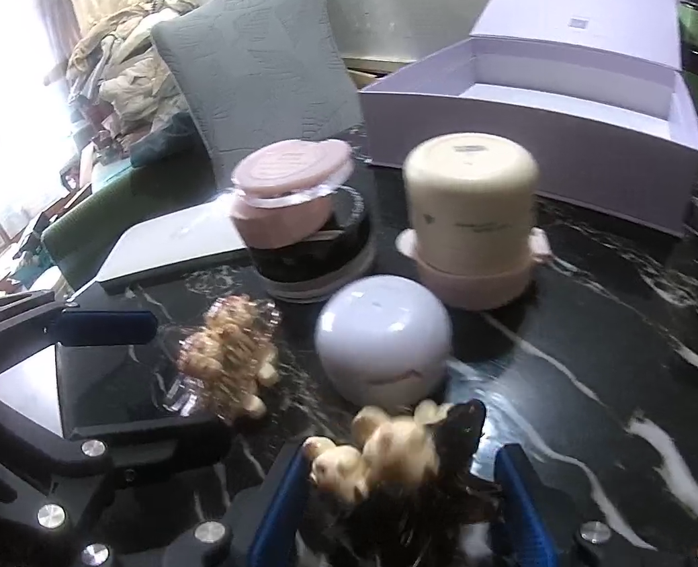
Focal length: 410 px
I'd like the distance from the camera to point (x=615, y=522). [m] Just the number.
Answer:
0.099
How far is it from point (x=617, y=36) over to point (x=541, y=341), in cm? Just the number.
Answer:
37.0
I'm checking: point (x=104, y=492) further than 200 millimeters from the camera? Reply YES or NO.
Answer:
NO
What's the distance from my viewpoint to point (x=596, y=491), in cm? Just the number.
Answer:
11.0
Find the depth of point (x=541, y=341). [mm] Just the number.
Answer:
161
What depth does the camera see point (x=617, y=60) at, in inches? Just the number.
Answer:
11.9
